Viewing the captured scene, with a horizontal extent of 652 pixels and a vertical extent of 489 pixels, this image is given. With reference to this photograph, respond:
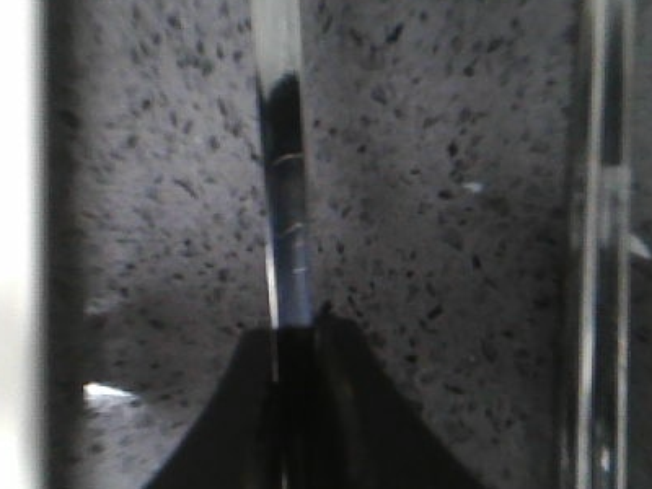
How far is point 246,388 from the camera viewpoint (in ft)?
0.314

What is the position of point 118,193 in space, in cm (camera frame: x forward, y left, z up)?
(14.6, 3.8, 0.9)

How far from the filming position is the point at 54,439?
0.152 meters

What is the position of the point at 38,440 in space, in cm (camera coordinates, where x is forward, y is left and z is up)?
(15.1, 5.3, -3.6)

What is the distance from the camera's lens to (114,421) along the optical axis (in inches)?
5.99

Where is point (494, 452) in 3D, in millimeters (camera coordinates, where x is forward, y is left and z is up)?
(155, -31, -38)

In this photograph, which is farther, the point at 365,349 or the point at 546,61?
the point at 546,61

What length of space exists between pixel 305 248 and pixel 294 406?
0.096 ft

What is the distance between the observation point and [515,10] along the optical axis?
0.144 m

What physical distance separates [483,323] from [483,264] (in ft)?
0.036

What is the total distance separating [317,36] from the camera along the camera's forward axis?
14.4 centimetres

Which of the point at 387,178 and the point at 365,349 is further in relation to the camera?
the point at 387,178

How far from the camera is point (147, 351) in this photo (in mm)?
151

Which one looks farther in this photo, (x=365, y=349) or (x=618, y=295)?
(x=618, y=295)

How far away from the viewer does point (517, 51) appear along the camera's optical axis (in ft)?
0.477

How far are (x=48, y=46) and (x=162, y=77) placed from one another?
0.022 meters

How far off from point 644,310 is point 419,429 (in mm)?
81

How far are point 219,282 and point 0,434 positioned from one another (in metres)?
0.049

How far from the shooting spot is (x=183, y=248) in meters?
0.148

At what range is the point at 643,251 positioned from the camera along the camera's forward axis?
0.495 ft
